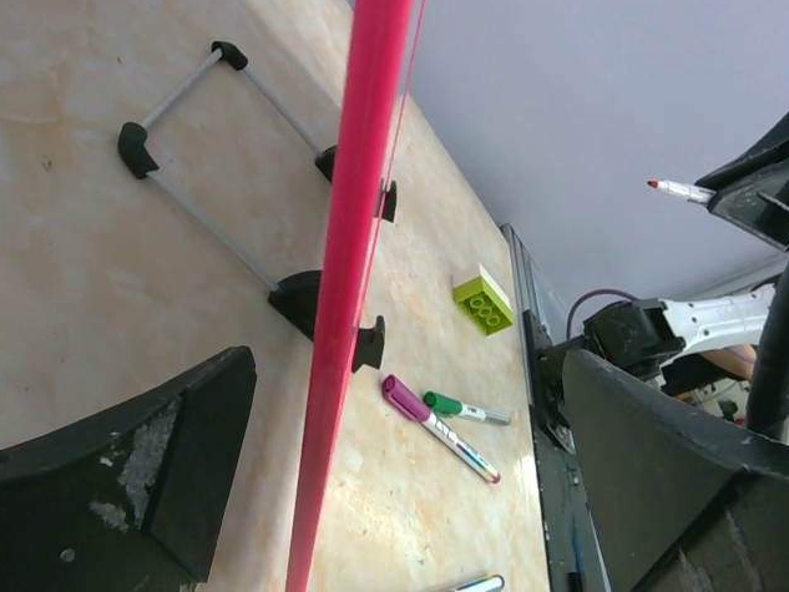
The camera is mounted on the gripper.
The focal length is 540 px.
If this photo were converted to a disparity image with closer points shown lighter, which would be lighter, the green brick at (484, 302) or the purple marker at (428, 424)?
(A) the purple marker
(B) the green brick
A
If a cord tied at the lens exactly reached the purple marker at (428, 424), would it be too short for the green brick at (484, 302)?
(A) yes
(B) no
A
